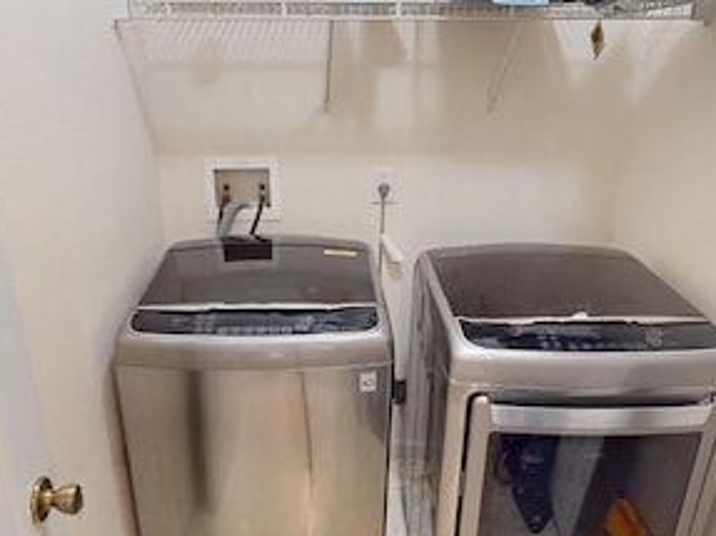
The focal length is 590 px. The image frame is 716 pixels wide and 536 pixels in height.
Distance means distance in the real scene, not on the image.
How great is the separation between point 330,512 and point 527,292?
0.78m

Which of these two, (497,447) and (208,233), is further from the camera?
(208,233)

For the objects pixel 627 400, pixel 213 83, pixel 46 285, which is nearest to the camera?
pixel 46 285

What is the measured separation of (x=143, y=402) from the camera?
1.29 m

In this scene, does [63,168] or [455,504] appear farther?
[455,504]

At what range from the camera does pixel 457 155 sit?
75.5 inches

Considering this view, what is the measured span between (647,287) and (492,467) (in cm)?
68

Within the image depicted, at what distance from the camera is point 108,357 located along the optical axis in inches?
52.0

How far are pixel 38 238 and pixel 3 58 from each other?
29 cm

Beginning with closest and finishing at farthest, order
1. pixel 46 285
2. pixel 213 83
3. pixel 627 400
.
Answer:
pixel 46 285 → pixel 627 400 → pixel 213 83

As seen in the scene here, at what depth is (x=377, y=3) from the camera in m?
1.44

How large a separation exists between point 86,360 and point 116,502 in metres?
0.41

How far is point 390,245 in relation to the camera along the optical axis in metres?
1.97

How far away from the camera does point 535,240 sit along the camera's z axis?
2.03m

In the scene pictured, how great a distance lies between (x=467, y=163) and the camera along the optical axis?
1.93m

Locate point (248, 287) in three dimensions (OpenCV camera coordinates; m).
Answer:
(-0.30, 0.06, 1.55)

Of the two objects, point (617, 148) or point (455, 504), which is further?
point (617, 148)

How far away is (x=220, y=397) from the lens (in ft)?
4.14

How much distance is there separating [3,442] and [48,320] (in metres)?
0.42

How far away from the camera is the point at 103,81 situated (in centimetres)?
136

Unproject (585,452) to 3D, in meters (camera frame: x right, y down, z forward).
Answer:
(0.50, 0.41, 1.32)

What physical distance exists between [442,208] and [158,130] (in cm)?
94

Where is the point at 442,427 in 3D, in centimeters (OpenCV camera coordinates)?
(19, 37, 134)
